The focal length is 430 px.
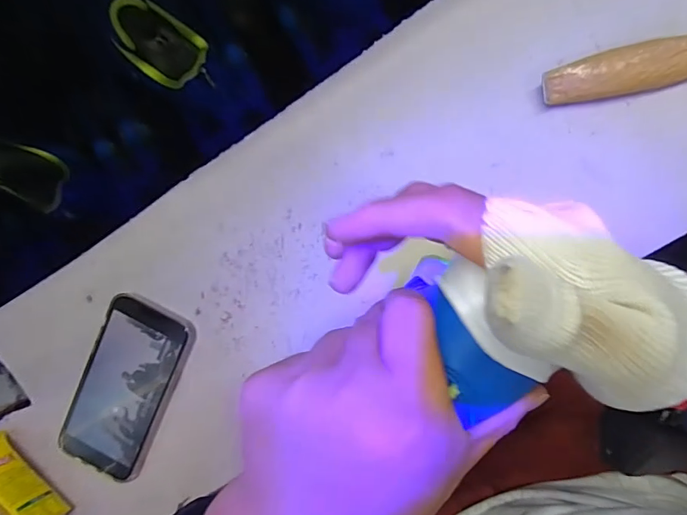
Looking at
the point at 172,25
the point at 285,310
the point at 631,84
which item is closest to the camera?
the point at 631,84

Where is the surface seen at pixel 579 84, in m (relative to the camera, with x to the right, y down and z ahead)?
(0.175, -0.126, 0.310)

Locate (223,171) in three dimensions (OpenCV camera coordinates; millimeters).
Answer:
(-101, -72, 400)

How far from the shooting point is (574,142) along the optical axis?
326mm

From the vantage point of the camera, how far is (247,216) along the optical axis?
0.391m

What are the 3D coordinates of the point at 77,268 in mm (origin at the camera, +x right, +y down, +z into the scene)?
(-243, 14, 436)

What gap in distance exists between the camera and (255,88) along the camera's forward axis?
49.2 centimetres

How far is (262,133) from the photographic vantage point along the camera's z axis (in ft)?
1.293

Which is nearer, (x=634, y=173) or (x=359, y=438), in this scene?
(x=359, y=438)

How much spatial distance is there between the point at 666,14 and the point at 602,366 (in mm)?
320

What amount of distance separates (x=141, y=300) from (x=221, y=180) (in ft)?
0.420

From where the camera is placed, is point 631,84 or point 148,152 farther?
point 148,152

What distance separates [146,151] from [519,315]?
0.493 meters

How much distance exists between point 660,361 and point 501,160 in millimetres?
243

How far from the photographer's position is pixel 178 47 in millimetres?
415

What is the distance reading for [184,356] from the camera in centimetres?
39.7

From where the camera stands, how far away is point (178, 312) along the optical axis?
0.403m

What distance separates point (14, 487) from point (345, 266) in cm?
41.4

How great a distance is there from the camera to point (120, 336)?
409 millimetres

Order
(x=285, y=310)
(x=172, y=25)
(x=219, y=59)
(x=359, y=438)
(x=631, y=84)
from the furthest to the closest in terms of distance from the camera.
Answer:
(x=219, y=59), (x=172, y=25), (x=285, y=310), (x=631, y=84), (x=359, y=438)

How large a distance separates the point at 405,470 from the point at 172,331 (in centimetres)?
30.9

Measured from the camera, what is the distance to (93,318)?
1.385ft

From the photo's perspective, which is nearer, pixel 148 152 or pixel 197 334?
pixel 197 334
